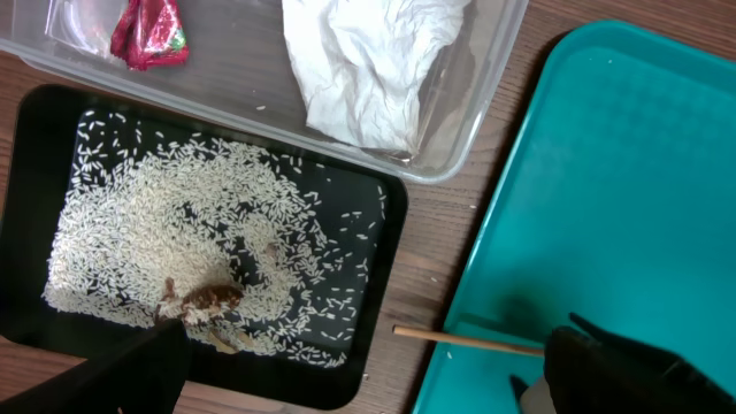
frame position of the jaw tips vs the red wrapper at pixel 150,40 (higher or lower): Lower.
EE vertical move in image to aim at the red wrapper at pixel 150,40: Up.
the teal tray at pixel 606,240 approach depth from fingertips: 0.195 meters.
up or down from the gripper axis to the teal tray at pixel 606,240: Down.
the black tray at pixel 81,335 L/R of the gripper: Left.
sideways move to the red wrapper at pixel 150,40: 0.154 meters left.
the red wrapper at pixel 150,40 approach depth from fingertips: 0.215 meters.
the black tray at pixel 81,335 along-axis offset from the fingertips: 0.156 meters.
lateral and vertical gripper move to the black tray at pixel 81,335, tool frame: 0.237 meters left / 0.156 meters down.
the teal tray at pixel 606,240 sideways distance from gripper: 0.198 meters right.
